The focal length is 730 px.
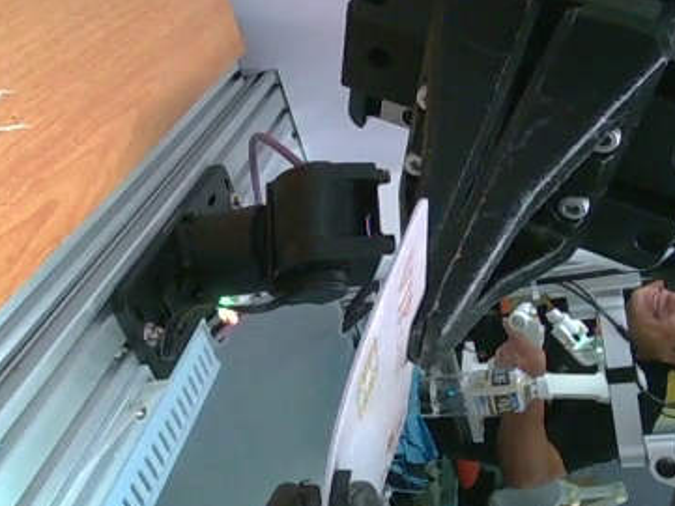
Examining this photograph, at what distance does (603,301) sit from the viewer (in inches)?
35.50

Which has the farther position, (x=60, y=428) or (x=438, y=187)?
(x=60, y=428)

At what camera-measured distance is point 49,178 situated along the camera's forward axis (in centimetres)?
40.7

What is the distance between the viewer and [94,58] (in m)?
0.47

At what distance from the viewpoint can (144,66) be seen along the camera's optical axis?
20.68 inches

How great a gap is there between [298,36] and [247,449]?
41.5 centimetres

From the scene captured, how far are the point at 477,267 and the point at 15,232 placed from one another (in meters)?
0.31

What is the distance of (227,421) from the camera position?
55.4cm

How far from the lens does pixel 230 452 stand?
1.815 feet

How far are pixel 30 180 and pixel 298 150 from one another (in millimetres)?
448

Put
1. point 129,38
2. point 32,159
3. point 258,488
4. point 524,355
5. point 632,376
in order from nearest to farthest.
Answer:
point 32,159
point 129,38
point 258,488
point 632,376
point 524,355

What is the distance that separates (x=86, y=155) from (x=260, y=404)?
0.877 ft

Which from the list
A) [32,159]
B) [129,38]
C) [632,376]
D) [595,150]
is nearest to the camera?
[595,150]

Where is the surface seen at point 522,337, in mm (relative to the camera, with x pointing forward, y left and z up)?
(1043, -262, -119)

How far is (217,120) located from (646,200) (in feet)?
1.63

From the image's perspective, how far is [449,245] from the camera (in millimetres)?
136

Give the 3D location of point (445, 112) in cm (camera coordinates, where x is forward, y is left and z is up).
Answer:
(14.6, -2.1, 2.8)

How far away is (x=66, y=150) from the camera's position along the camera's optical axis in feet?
1.40

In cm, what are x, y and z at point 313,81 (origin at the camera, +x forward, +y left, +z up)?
(77.8, 2.6, 18.2)

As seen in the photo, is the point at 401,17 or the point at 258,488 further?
the point at 258,488

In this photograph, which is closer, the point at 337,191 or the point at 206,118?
the point at 337,191

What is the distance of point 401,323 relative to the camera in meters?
0.12

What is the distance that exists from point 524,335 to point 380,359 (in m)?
0.97
